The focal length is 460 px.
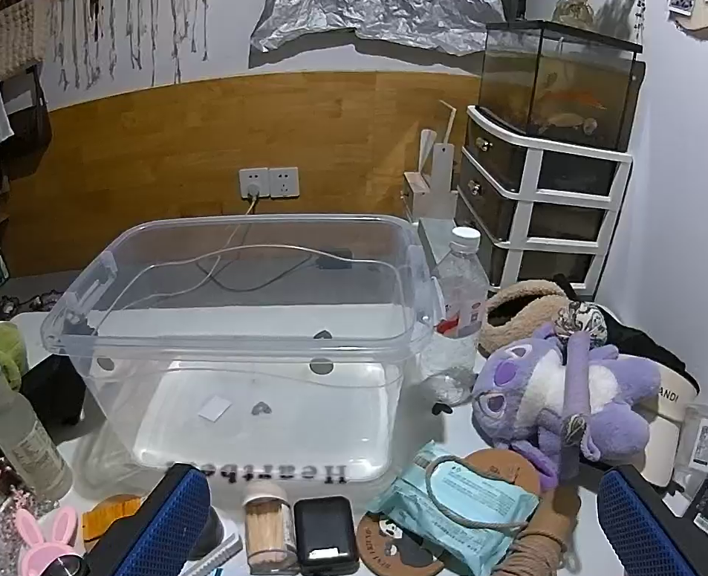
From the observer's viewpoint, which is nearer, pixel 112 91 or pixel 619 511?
pixel 619 511

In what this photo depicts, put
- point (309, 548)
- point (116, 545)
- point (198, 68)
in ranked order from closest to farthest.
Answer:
point (116, 545) → point (309, 548) → point (198, 68)

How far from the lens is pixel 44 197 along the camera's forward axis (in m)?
1.248

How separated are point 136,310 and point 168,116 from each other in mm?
826

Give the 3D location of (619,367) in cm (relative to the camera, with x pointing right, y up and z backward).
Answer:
(29.9, -8.5, -45.0)

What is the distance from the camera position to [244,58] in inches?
43.36

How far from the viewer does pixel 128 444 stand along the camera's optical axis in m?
0.490

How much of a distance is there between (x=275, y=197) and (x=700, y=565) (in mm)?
1304

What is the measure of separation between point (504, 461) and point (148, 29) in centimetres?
131.9

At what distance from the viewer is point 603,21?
2.306 ft

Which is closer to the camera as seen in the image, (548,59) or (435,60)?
(548,59)

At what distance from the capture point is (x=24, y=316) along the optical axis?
2.525 ft

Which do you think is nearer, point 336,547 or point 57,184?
point 336,547

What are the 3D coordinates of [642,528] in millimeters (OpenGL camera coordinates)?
(62, -51, -75)

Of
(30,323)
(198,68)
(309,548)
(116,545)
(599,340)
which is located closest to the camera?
(116,545)

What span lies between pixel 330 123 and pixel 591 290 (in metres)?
0.789

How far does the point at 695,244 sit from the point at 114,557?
70.7 cm

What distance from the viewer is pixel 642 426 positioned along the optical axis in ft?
1.295

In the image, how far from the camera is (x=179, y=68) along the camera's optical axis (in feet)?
3.625

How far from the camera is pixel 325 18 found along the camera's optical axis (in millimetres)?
1070

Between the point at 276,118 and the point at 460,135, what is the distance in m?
0.494

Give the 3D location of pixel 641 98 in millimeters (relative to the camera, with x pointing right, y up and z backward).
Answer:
(477, 343, -627)

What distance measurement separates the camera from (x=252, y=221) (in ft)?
1.871
